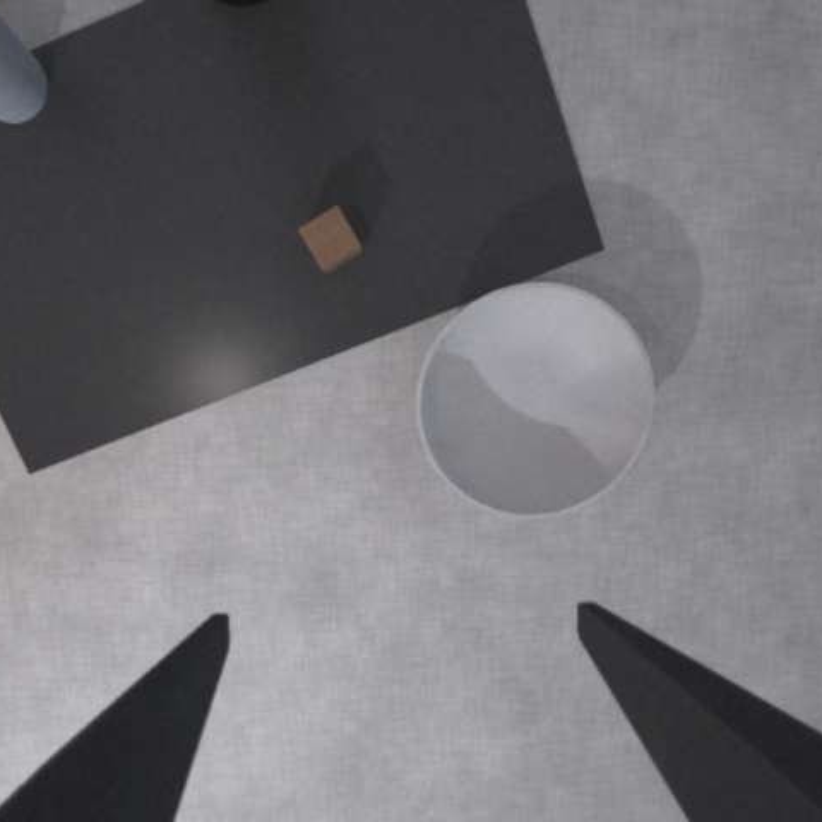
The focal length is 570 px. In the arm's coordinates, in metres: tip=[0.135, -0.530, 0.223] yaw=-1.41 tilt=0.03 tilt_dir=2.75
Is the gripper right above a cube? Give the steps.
Cube: at (331, 240)
Where the gripper would land: (376, 424)
Error right in the image ≈ -0.026 m
Error up in the image ≈ 0.125 m
Image right, in the arm's axes = (cos(yaw), sin(yaw)) = (cos(-1.41), sin(-1.41)) = (0.160, -0.987)
Image up, in the arm's axes = (-sin(yaw), cos(yaw)) = (0.987, 0.160)
Move = error right × image right + error up × image up = -0.026 × (0.160, -0.987) + 0.125 × (0.987, 0.160) = (0.119, 0.046) m
Target = tip + move = (0.135, -0.530) + (0.119, 0.046) = (0.254, -0.484) m
Length of the move = √(0.119² + 0.046²) = 0.128 m
Lined up (within 0.02 m)? 0.128 ≥ 0.02, so no
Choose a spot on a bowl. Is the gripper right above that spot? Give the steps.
Bowl: at (535, 401)
Where the gripper would land: (376, 424)
Error right in the image ≈ 0.113 m
Error up in the image ≈ 0.014 m
Image right, in the arm's axes = (cos(yaw), sin(yaw)) = (cos(-1.41), sin(-1.41)) = (0.160, -0.987)
Image up, in the arm's axes = (-sin(yaw), cos(yaw)) = (0.987, 0.160)
Move = error right × image right + error up × image up = 0.113 × (0.160, -0.987) + 0.014 × (0.987, 0.160) = (0.032, -0.109) m
Target = tip + move = (0.135, -0.530) + (0.032, -0.109) = (0.167, -0.639) m
Length of the move = √(0.032² + (-0.109)²) = 0.114 m
Lined up (within 0.02 m)? 0.114 ≥ 0.02, so no
